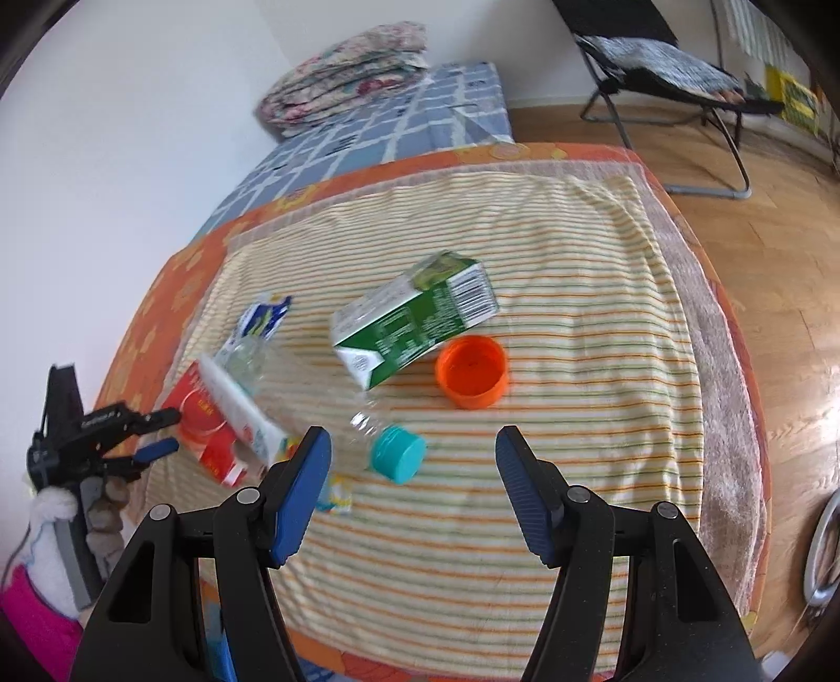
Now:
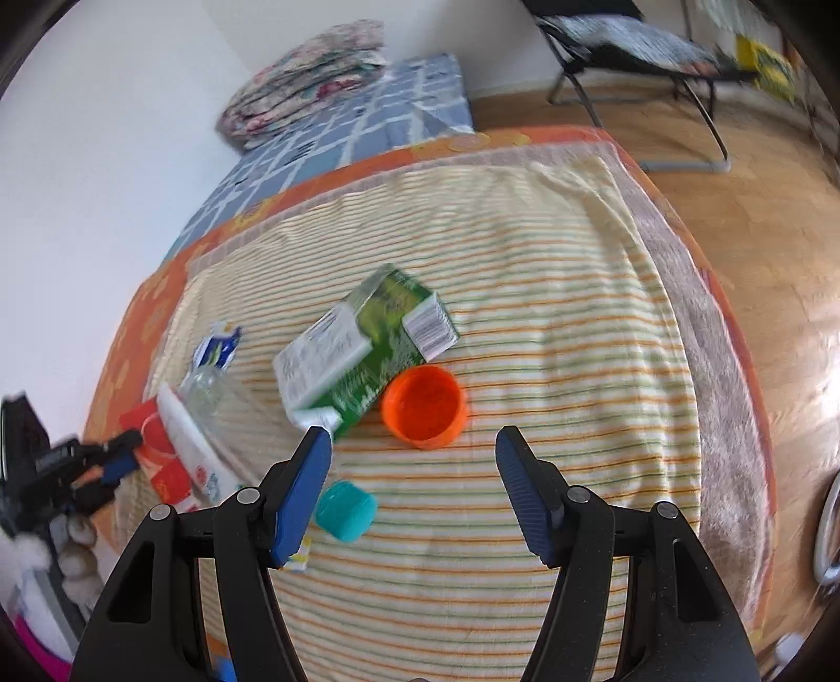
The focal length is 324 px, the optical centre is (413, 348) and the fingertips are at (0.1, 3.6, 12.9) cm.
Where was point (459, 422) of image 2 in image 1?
[501, 385]
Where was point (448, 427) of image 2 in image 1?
[491, 388]
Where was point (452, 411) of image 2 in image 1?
[496, 375]
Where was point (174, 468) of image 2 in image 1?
[220, 428]
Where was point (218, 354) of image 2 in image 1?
[267, 319]
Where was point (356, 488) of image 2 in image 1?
[409, 433]
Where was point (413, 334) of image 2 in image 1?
[458, 298]
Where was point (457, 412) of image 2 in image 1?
[500, 376]
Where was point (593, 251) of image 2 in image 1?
[618, 256]
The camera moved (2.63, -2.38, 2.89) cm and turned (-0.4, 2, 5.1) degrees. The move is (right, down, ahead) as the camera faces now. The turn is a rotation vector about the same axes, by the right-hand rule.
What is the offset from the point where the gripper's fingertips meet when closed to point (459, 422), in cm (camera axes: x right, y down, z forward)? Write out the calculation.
Match in image 1: (501, 385)
Lens distortion: small
Corrected for the turn = (501, 385) rotated by (0.4, -2, -5.1) degrees = (492, 375)
Disparity in y = 375 - 422 = -47 px
Pixels from centre = 375 - 348 = 27 px
Depth = (focal length * move down - pixels from centre * move ahead) / disparity = (324 * (-2.38) - 27 * 2.89) / (-47) = (-771.12 - 78.03) / (-47) = -849.15 / (-47) = 18.1 cm
Right of the camera = (x - centre x) * depth / focal length = (459 - 413) * 18.1 / 324 = 2.6 cm
Down from the camera = (y - centre y) * depth / focal length = (422 - 348) * 18.1 / 324 = 4.1 cm
Offset = (right, down, depth) - fingertips = (2.6, 4.1, 18.1) - (0.1, 3.6, 12.9) = (2.5, 0.5, 5.2) cm
Between the fingers? no
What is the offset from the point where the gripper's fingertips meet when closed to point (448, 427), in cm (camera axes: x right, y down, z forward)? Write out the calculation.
Match in image 1: (491, 388)
Lens distortion: small
Corrected for the turn = (491, 388) rotated by (0.4, -2, -5.1) degrees = (482, 379)
Disparity in y = 379 - 427 = -48 px
Pixels from centre = 379 - 348 = 31 px
Depth = (focal length * move down - pixels from centre * move ahead) / disparity = (324 * (-2.38) - 31 * 2.89) / (-48) = (-771.12 - 89.59) / (-48) = -860.71 / (-48) = 17.9 cm
Right of the camera = (x - centre x) * depth / focal length = (448 - 413) * 17.9 / 324 = 1.9 cm
Down from the camera = (y - centre y) * depth / focal length = (427 - 348) * 17.9 / 324 = 4.4 cm
Offset = (right, down, depth) - fingertips = (1.9, 4.4, 17.9) - (0.1, 3.6, 12.9) = (1.8, 0.8, 5.0) cm
Between the fingers? no
